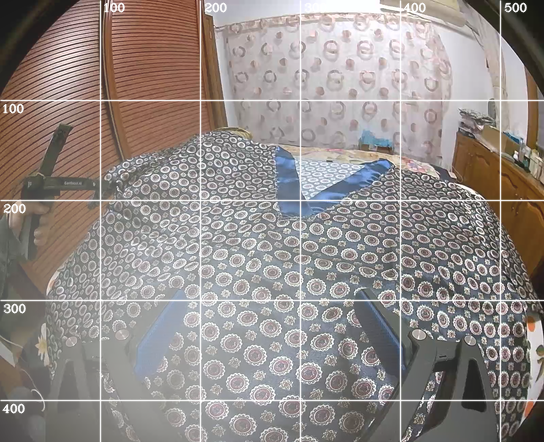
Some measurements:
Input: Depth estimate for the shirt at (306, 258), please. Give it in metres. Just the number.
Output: 0.191
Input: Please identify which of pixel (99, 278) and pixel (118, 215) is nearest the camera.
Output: pixel (99, 278)
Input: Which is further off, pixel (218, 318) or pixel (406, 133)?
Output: pixel (406, 133)
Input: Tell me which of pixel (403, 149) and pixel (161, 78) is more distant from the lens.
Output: pixel (403, 149)
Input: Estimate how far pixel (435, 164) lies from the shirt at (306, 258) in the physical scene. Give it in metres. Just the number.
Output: 2.260
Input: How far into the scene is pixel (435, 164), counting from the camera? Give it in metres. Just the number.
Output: 1.575
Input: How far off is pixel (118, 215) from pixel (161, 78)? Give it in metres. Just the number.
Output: 0.999
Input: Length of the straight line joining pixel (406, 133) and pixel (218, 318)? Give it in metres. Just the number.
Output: 2.203
